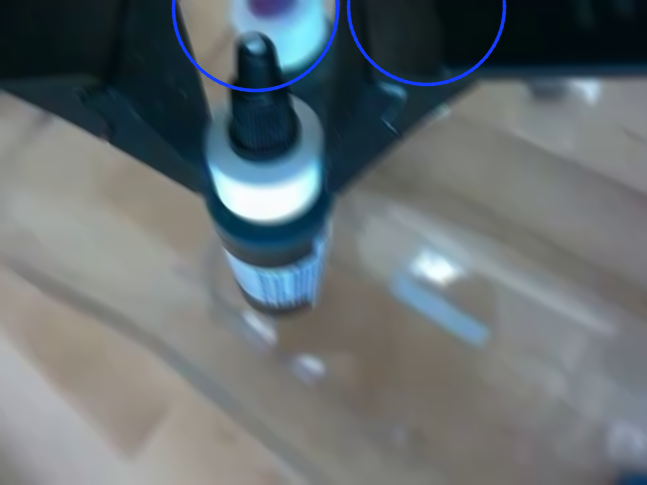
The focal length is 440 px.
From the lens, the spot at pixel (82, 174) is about 0.247 m away.
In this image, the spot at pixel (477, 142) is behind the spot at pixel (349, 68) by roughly 0.142 m.
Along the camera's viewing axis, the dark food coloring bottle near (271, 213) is 0.097 m out.
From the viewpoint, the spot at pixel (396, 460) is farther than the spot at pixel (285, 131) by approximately 0.093 m.
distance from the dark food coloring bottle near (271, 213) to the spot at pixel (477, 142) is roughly 0.152 m
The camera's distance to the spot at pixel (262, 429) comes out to 0.190 m.
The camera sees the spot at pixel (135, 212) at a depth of 0.233 m.
